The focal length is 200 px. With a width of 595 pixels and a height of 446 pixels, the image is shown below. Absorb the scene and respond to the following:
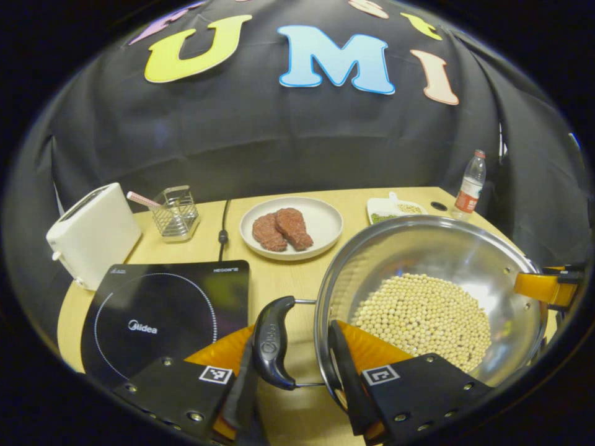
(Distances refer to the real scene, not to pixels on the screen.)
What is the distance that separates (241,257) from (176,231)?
0.596ft

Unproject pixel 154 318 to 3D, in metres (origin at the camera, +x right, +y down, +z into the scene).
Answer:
(-0.180, 0.134, 0.171)

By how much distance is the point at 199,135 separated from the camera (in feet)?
1.510

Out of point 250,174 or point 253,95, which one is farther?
point 250,174

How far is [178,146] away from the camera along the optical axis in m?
0.460

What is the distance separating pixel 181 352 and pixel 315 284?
0.226m

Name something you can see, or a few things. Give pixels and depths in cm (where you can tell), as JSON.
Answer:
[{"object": "black side handle", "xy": [273, 341], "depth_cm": 9.4}, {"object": "wire rack", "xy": [176, 210]}, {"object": "white toaster", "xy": [92, 235]}, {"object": "black induction cooktop", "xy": [163, 316], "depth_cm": 17.6}, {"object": "power cable", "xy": [223, 232]}, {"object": "steel pot", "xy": [431, 253], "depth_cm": 21.8}]

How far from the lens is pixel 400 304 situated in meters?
0.185

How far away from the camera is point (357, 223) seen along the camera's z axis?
44.5cm

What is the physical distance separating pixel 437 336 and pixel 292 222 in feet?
1.155

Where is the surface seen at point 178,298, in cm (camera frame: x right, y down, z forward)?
(-15.3, 10.9, 20.4)

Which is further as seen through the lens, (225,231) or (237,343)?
(225,231)

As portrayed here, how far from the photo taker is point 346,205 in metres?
0.519

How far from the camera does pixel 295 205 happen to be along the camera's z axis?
1.626 feet

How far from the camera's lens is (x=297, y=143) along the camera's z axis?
1.748ft

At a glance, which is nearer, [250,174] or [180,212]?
[180,212]

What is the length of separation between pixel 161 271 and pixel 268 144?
0.455 meters

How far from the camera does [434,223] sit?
0.681 ft
